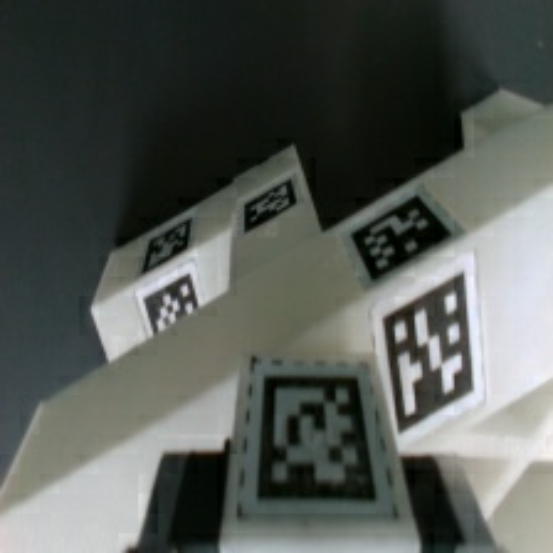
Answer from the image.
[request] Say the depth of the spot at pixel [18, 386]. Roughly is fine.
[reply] 194 mm
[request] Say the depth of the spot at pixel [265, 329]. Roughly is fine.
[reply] 98 mm
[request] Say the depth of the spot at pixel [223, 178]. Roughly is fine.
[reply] 182 mm
